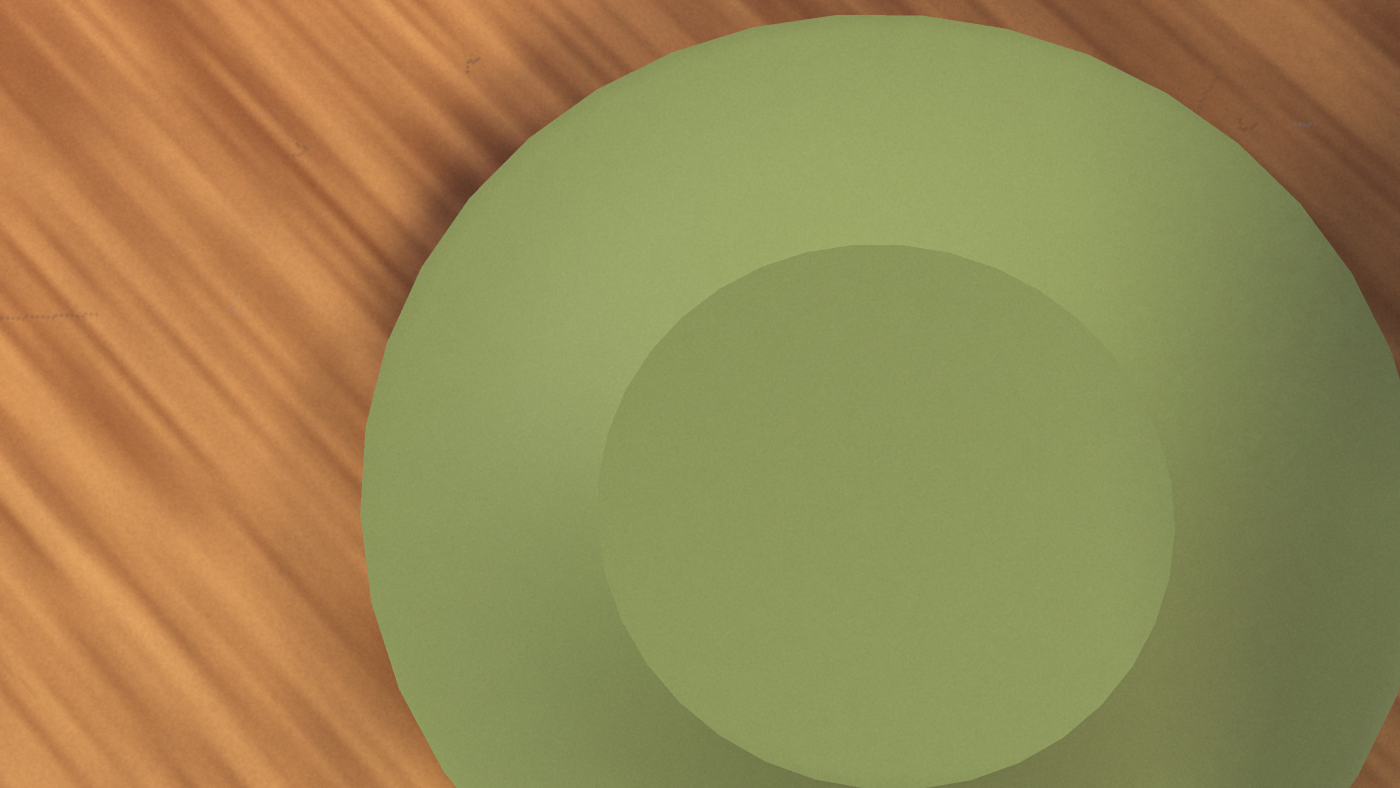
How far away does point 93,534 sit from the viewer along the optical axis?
0.381 meters

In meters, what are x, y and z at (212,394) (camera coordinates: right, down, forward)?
(-0.079, 0.000, 0.390)

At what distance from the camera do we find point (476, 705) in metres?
0.355

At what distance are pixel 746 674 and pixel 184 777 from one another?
0.087 meters

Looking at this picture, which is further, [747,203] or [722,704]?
[747,203]

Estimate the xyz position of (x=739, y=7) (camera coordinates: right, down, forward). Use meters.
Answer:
(0.007, -0.067, 0.418)

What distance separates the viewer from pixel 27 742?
1.209 feet

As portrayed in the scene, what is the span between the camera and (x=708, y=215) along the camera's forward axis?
0.393 metres

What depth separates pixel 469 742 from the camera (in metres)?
0.351

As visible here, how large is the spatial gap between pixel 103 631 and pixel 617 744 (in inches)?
3.29

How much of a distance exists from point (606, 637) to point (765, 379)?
1.98 inches

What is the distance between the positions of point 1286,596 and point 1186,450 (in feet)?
0.096

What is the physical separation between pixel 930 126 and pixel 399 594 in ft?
0.382

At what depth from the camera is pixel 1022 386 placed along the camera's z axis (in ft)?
1.271

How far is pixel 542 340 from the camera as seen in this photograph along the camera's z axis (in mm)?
382

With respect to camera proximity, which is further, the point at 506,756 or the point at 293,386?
the point at 293,386

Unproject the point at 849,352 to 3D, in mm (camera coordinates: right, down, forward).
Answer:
(24, -7, 389)

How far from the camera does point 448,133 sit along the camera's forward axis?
0.409m

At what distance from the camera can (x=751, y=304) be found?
39.3 cm

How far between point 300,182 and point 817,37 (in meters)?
0.090

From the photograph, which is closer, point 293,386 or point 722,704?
point 722,704
